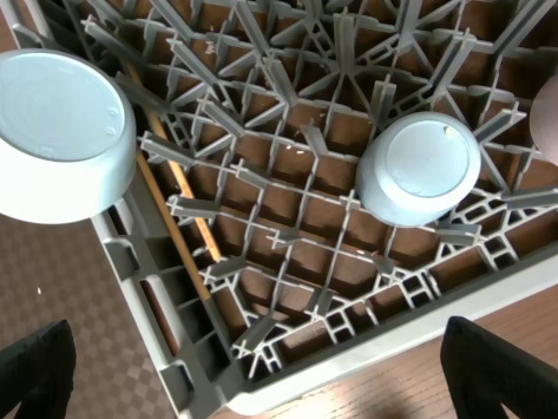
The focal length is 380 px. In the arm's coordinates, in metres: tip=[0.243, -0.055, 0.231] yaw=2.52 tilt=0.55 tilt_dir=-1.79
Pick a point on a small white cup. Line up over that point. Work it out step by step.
Small white cup: pixel (420, 164)
Going straight down, the gripper lands at: (326, 272)
Offset right in the image ≈ 0.060 m
Offset up in the image ≈ 0.070 m
Image right, in the arm's axes = (cos(yaw), sin(yaw)) = (cos(2.52), sin(2.52)) = (-0.813, 0.582)
Image up, in the arm's axes = (-sin(yaw), cos(yaw)) = (-0.582, -0.813)
Move = offset right × image right + offset up × image up = 0.060 × (-0.813, 0.582) + 0.070 × (-0.582, -0.813) = (-0.090, -0.022) m
Target = tip + move = (0.243, -0.055) + (-0.090, -0.022) = (0.153, -0.077) m
Length of the move = √((-0.090)² + (-0.022)²) = 0.093 m
Lined up before moving (within 0.02 m)? 0.093 ≥ 0.02, so no
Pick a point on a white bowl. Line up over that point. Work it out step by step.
White bowl: pixel (40, 137)
Going straight down, the gripper lands at: (326, 272)
Offset right in the image ≈ -0.155 m
Offset up in the image ≈ 0.086 m
Image right, in the arm's axes = (cos(yaw), sin(yaw)) = (cos(2.52), sin(2.52)) = (-0.813, 0.582)
Image up, in the arm's axes = (-sin(yaw), cos(yaw)) = (-0.582, -0.813)
Move = offset right × image right + offset up × image up = -0.155 × (-0.813, 0.582) + 0.086 × (-0.582, -0.813) = (0.076, -0.160) m
Target = tip + move = (0.243, -0.055) + (0.076, -0.160) = (0.319, -0.215) m
Length of the move = √(0.076² + (-0.160)²) = 0.177 m
Lined up before moving (within 0.02 m)? 0.177 ≥ 0.02, so no
